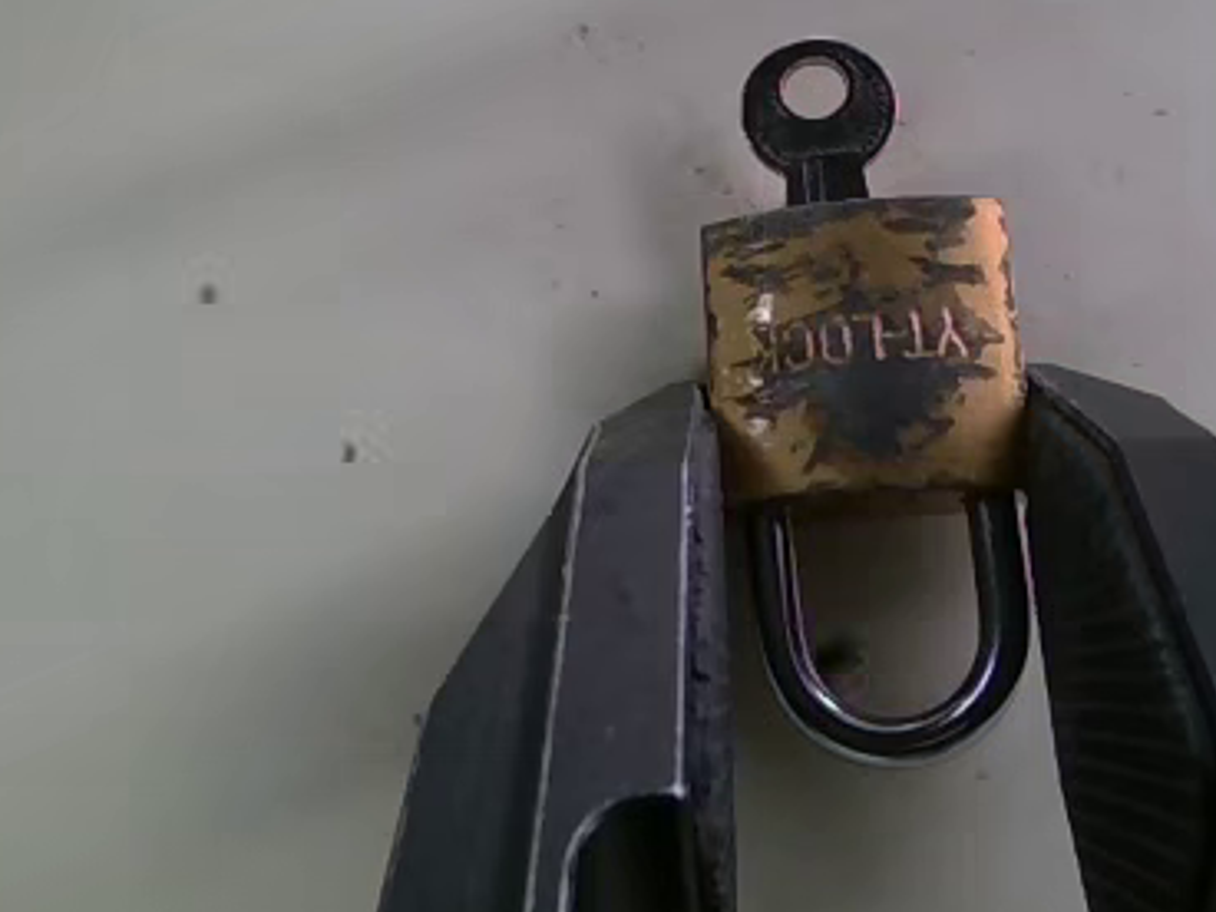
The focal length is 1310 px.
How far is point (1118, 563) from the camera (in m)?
0.07
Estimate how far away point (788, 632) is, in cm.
9.7
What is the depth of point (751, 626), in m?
0.10
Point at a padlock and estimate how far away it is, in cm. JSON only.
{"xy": [864, 325], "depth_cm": 9.5}
